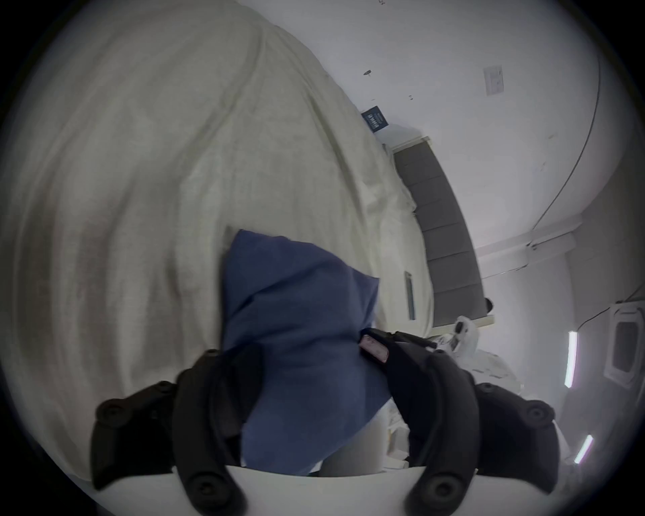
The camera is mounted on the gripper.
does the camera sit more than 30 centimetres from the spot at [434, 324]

yes

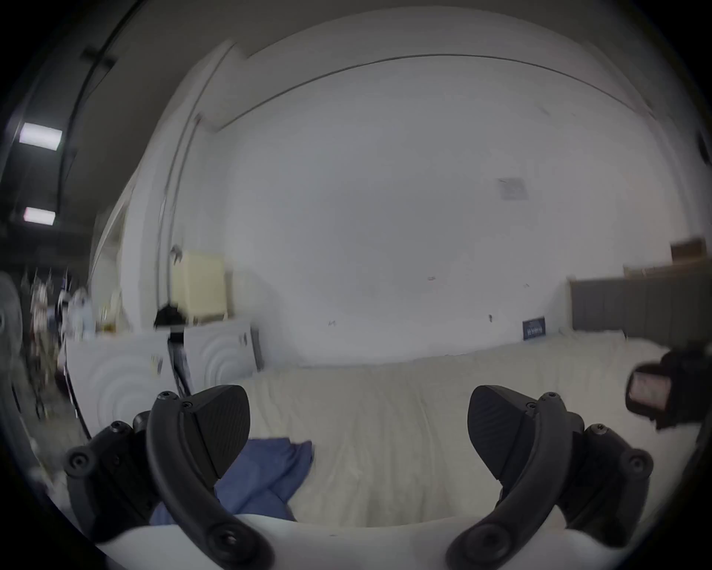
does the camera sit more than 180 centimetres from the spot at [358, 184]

no

